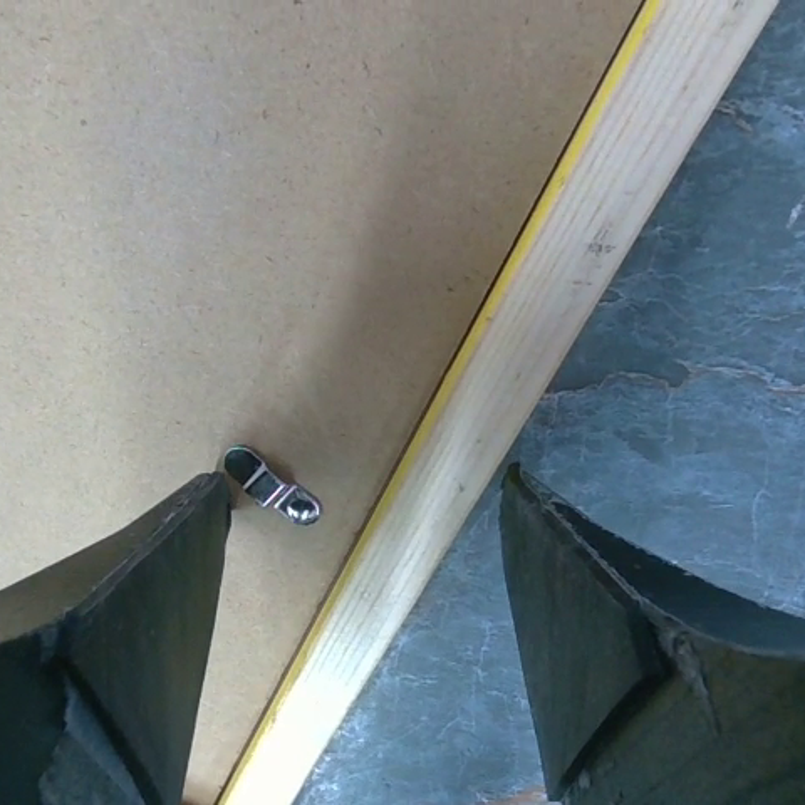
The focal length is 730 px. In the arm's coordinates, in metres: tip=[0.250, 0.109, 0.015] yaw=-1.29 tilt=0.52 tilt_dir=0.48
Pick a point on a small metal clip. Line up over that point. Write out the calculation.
Small metal clip: pixel (282, 495)
Spot straight below the gripper: (366, 472)
Gap right in the image: about -0.018 m
Gap up in the image: about -0.006 m
Image right, in the arm's axes = (cos(yaw), sin(yaw)) = (cos(-1.29), sin(-1.29)) = (0.277, -0.961)
Image up, in the arm's axes = (-sin(yaw), cos(yaw)) = (0.961, 0.277)
Move = gap right * image right + gap up * image up = -0.018 * (0.277, -0.961) + (-0.006) * (0.961, 0.277) = (-0.011, 0.016) m
Goal = tip + move = (0.250, 0.109) + (-0.011, 0.016) = (0.239, 0.125) m
Distance to move = sqrt((-0.011)^2 + 0.016^2) = 0.019 m
Lined up before moving (within 0.02 m)? 0.019 < 0.02, so yes
